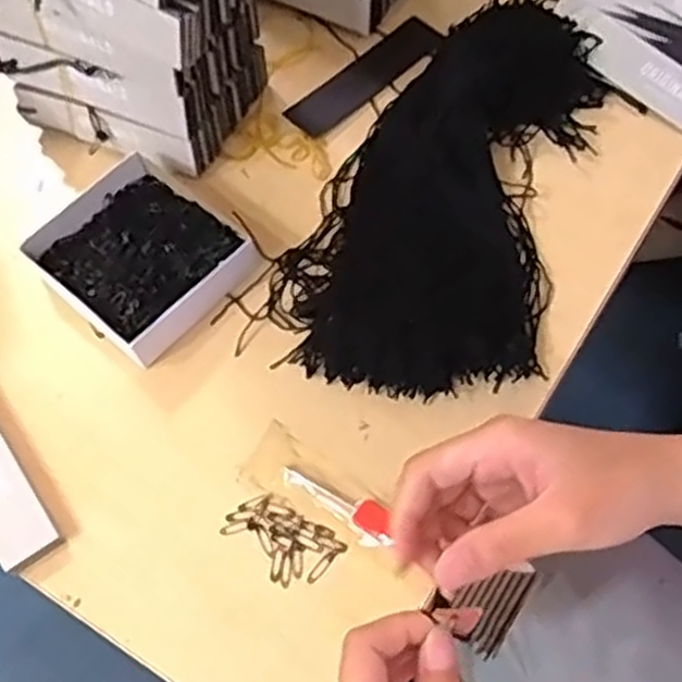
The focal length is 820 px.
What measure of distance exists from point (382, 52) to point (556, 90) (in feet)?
0.41

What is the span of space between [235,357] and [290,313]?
41 millimetres

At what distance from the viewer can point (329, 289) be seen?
48.4 cm

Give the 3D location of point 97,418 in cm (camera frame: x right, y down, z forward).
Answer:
(-13.8, 4.4, 47.0)

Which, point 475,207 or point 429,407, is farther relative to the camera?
point 475,207

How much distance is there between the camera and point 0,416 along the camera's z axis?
18.52 inches

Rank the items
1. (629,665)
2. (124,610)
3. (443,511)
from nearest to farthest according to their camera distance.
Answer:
1. (443,511)
2. (124,610)
3. (629,665)

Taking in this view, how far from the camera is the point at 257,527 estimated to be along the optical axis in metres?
0.43

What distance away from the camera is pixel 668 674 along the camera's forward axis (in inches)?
21.23

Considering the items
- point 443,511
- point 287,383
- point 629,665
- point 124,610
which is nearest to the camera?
point 443,511

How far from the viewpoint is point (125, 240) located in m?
0.51

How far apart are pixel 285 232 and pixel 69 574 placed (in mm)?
236

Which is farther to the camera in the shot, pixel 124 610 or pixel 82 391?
pixel 82 391

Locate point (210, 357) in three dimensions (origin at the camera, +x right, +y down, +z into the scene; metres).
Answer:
(-0.076, 0.010, 0.483)

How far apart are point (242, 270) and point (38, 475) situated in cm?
16.2

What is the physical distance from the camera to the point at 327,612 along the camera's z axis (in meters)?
0.41

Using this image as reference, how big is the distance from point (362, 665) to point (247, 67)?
0.39 m

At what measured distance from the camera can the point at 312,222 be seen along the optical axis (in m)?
0.52

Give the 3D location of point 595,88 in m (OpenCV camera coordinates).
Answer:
(0.167, -0.164, 0.546)

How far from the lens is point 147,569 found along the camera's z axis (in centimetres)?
42.7

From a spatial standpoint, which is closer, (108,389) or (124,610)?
(124,610)

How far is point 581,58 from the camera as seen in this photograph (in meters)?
0.55

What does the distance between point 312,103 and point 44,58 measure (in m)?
0.17
